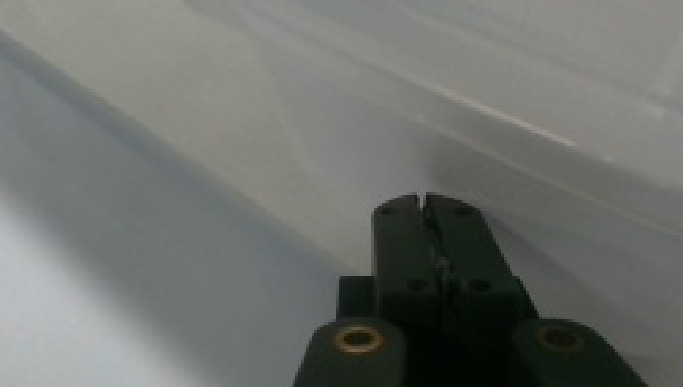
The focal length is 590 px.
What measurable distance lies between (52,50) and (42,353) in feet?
0.345

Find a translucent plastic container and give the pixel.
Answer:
(613,60)

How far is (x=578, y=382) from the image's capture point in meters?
0.061

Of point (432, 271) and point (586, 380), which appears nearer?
point (586, 380)

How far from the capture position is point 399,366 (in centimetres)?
6.6

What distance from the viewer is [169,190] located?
18.4 centimetres

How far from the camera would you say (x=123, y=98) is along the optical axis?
0.188m

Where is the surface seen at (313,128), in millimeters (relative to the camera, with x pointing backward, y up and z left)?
(-170, 18, 8)

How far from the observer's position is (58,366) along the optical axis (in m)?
0.156

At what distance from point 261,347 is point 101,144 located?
0.309 ft

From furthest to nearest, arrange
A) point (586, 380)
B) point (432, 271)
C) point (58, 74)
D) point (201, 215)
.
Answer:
1. point (58, 74)
2. point (201, 215)
3. point (432, 271)
4. point (586, 380)

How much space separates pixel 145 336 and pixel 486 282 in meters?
0.109

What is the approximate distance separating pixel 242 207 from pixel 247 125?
0.079ft

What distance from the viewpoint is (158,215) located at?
0.179m

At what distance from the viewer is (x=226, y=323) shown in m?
0.156

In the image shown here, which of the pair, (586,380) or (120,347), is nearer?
(586,380)

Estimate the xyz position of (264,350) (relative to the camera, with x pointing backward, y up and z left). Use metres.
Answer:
(-0.150, -0.040, 0.019)

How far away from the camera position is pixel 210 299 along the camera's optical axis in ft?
0.526
